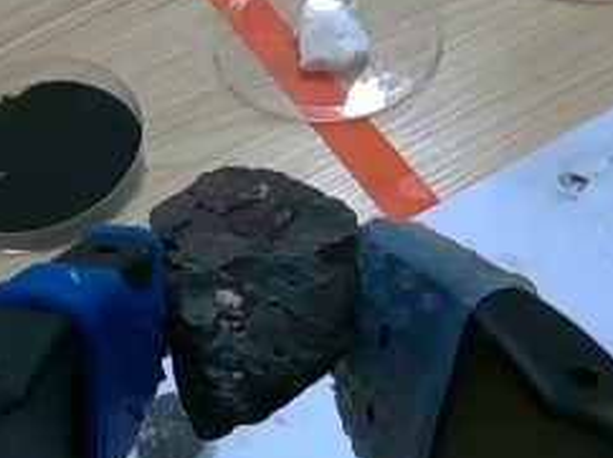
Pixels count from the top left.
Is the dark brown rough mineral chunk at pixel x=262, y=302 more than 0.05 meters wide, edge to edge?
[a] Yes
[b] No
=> [b]
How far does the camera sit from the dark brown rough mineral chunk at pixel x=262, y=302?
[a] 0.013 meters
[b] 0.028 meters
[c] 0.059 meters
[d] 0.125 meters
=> [d]
